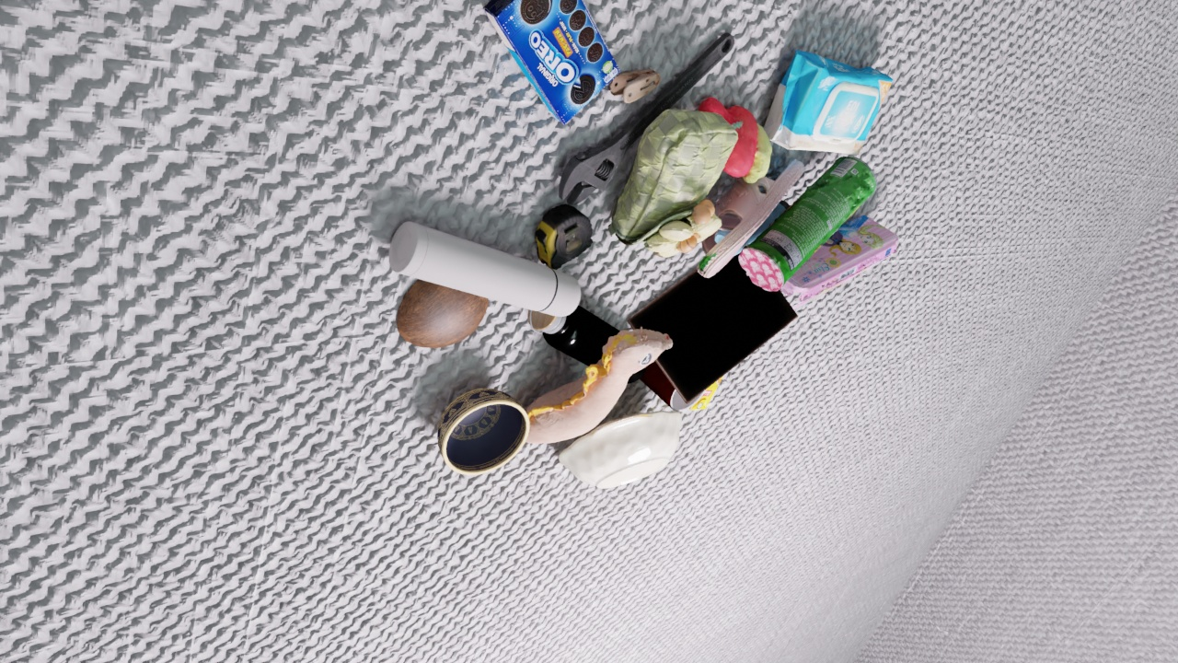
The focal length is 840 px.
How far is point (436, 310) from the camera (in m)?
0.92
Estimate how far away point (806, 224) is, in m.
1.11
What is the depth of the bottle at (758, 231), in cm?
117.8
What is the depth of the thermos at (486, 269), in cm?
89.8
